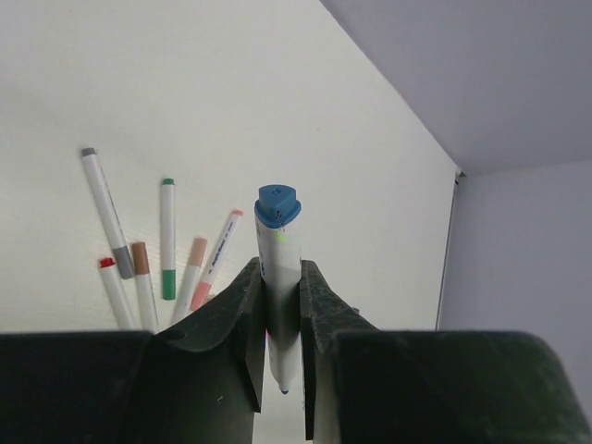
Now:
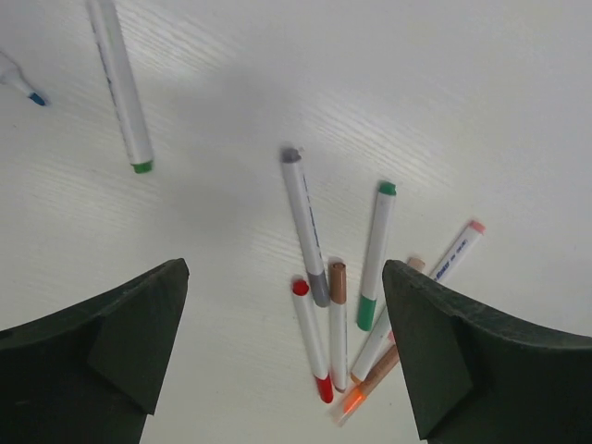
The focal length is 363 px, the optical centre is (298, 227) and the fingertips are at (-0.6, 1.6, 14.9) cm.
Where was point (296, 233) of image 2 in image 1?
[98, 216]
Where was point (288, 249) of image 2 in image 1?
[92, 230]
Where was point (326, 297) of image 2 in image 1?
[132, 270]
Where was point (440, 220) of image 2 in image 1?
[212, 208]
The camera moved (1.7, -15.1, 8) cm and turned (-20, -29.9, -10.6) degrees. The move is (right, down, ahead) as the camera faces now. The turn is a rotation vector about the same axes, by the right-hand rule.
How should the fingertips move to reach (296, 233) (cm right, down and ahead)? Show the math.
Match in image 1: (98, 216)
Lens distortion: small
Without the rotation = (98, 216) rotated by (20, 29.9, 10.6) degrees = (315, 71)
Parallax in y = 71 − 233 = -162 px
Pixels from centre = 71 − 227 = -156 px
Depth = (focal length × move down − pixels from centre × move ahead) / parallax = (363 × (-15.1) − (-156) × 8) / (-162) = (-5481.3 − (-1248)) / (-162) = -4233.3 / (-162) = 26.1 cm
Right of the camera = (x − centre x) × depth / focal length = (296 − 298) × 26.1 / 363 = -0.1 cm
Down from the camera = (y − centre y) × depth / focal length = (233 − 227) × 26.1 / 363 = 0.4 cm
From the fingertips = (right, down, depth) − fingertips = (-0.1, 0.4, 26.1) − (-0.6, 1.6, 14.9) = (0.5, -1.2, 11.2) cm
Between the fingers? no
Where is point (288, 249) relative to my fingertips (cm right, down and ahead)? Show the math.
Match in image 1: (92, 230)
Lens distortion: small
Without the rotation = (92, 230) rotated by (20, 29.9, 10.6) degrees = (309, 85)
Parallax in y = 85 − 249 = -164 px
Pixels from centre = 85 − 227 = -142 px
Depth = (focal length × move down − pixels from centre × move ahead) / parallax = (363 × (-15.1) − (-142) × 8) / (-164) = (-5481.3 − (-1136)) / (-164) = -4345.3 / (-164) = 26.5 cm
Right of the camera = (x − centre x) × depth / focal length = (288 − 298) × 26.5 / 363 = -0.7 cm
Down from the camera = (y − centre y) × depth / focal length = (249 − 227) × 26.5 / 363 = 1.6 cm
From the fingertips = (right, down, depth) − fingertips = (-0.7, 1.6, 26.5) − (-0.6, 1.6, 14.9) = (-0.1, 0.0, 11.6) cm
Between the fingers? no
